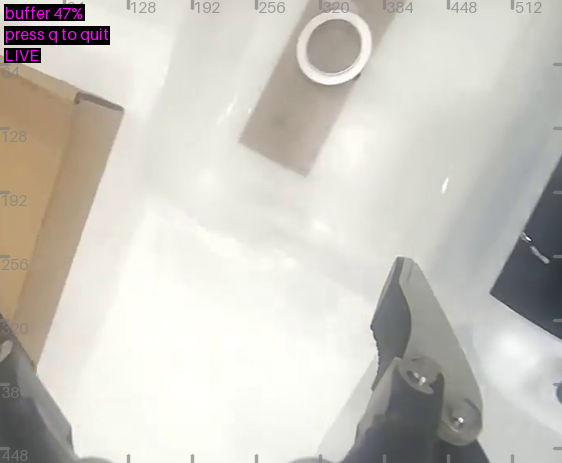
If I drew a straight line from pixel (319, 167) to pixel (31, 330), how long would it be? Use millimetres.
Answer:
285mm
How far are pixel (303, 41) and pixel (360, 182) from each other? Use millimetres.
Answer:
Approximately 109mm.
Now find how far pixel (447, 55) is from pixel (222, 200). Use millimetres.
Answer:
They're about 187mm apart.
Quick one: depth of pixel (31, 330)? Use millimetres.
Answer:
That's 304mm.
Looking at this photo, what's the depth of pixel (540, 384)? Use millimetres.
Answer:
Pixel (540, 384) sits about 669mm away.
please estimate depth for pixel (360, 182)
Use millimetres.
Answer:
Close to 298mm.
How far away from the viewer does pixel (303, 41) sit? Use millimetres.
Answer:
279mm from the camera.
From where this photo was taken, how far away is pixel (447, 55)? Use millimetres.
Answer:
It's roughly 285mm from the lens.
